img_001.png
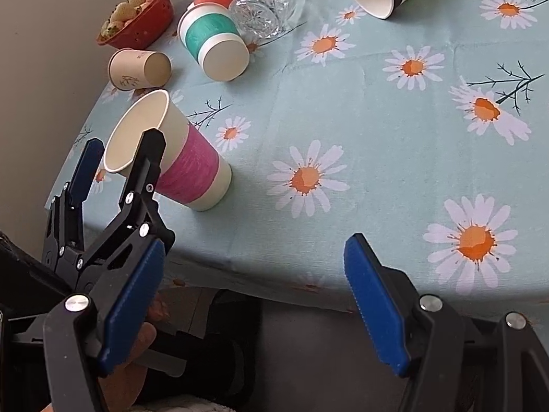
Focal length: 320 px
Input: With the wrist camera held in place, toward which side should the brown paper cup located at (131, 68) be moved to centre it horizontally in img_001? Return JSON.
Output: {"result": "right"}
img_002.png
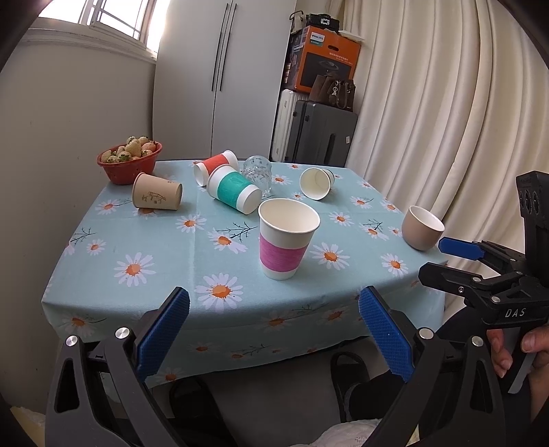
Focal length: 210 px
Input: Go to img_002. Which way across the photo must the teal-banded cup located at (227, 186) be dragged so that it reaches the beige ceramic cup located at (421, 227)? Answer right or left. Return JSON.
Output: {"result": "right"}
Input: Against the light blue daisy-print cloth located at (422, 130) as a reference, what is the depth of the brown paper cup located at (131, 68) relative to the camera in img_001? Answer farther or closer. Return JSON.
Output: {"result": "farther"}
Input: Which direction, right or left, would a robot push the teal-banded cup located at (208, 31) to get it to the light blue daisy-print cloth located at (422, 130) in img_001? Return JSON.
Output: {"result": "right"}
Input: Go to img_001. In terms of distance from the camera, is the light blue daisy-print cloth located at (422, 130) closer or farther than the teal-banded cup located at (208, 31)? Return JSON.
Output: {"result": "closer"}
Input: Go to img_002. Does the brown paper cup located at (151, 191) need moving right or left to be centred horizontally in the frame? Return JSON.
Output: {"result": "right"}
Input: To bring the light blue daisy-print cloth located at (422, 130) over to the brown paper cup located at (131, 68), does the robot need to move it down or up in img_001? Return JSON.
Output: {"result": "up"}
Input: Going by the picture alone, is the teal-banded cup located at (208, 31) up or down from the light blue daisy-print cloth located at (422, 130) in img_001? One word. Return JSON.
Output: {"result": "up"}
